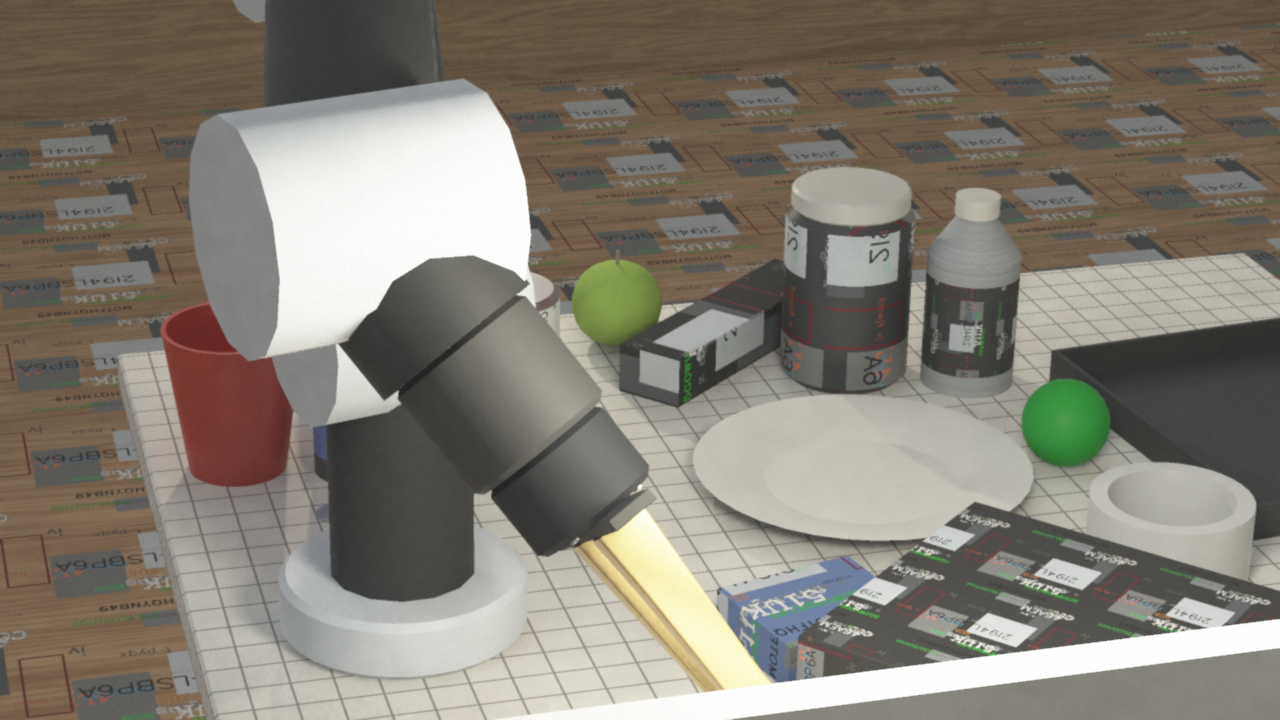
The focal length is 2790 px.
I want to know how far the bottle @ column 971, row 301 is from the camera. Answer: 1.87 m
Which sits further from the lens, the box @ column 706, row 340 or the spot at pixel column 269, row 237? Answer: the box @ column 706, row 340
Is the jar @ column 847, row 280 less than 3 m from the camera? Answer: yes
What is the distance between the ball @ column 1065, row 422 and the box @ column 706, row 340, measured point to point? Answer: 0.26 m
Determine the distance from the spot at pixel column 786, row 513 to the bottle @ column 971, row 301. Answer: 0.25 m
